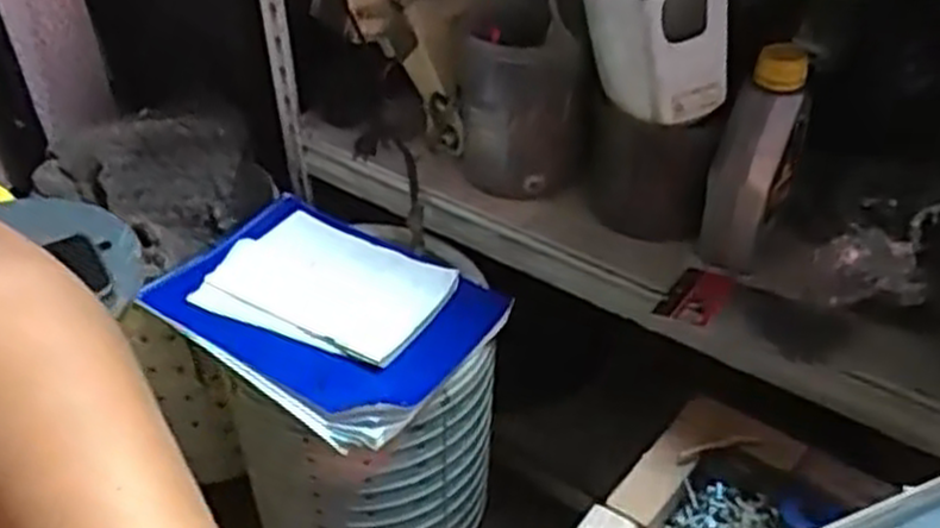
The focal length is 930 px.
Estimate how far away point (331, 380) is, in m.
0.916
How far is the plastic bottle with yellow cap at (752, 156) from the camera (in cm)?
85.7
